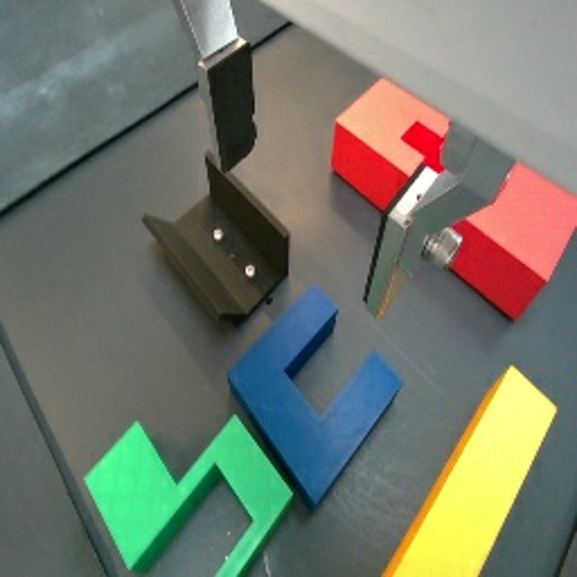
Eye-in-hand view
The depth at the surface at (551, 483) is 27.3cm.
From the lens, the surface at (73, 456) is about 28.0cm away.
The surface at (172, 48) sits 47.3cm from the camera.
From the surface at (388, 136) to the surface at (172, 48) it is 30.7cm.
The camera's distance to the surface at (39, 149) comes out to 40.1cm.
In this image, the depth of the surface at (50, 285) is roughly 35.1cm.
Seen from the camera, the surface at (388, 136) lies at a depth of 36.7cm.
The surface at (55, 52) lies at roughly 40.8cm from the camera.
